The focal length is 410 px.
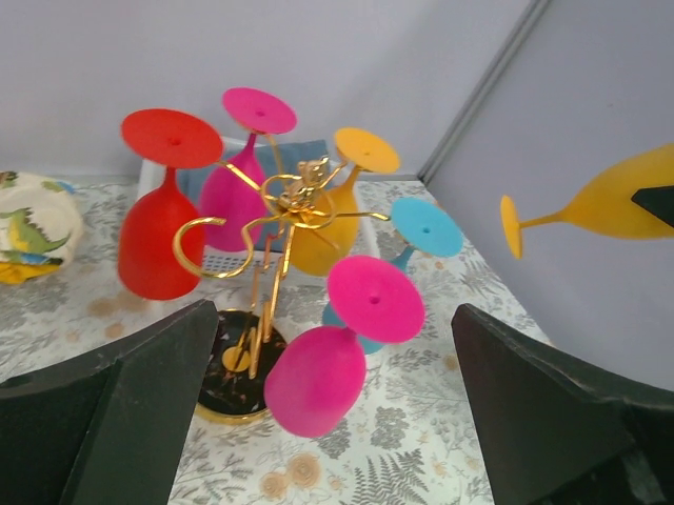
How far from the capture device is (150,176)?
567 millimetres

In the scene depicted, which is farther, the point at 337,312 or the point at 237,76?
the point at 237,76

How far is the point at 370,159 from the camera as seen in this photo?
1.381 ft

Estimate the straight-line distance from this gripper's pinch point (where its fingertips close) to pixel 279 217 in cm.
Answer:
19.8

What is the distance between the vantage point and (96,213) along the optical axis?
0.62m

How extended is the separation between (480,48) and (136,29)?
66.8cm

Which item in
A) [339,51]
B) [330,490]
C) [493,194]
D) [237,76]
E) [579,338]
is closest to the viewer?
[330,490]

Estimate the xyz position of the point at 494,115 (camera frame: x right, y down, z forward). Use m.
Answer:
(0.360, -0.332, 0.946)

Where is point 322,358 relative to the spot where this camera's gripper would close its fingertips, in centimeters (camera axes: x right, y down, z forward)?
(-0.9, 6.1, 17.4)

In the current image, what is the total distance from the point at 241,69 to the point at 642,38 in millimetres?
691

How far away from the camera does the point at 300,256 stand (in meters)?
0.49

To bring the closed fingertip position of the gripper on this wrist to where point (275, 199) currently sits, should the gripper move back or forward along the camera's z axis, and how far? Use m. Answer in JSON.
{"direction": "forward", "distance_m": 0.196}

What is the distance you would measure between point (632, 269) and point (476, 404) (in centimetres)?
80.7

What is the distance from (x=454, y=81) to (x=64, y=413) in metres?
0.98

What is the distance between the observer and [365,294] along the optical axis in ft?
0.94

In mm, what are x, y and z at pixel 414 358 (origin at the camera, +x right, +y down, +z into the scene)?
(122, 164, 668)

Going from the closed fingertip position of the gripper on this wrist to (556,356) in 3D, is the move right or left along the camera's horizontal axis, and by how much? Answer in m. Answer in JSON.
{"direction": "right", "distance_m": 0.054}

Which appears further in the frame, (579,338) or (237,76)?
(579,338)

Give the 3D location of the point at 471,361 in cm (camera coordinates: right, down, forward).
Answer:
(4.1, 3.2, 12.8)

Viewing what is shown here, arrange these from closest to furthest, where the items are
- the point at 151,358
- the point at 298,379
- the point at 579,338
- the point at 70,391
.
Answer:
the point at 70,391 → the point at 151,358 → the point at 298,379 → the point at 579,338

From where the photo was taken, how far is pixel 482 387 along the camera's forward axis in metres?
0.12

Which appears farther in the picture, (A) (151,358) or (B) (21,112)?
(B) (21,112)

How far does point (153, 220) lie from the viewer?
350 mm

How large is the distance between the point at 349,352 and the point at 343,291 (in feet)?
0.22

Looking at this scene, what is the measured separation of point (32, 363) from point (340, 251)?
36.8cm

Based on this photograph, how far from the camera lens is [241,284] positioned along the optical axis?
2.081 feet

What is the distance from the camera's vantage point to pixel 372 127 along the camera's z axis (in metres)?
0.90
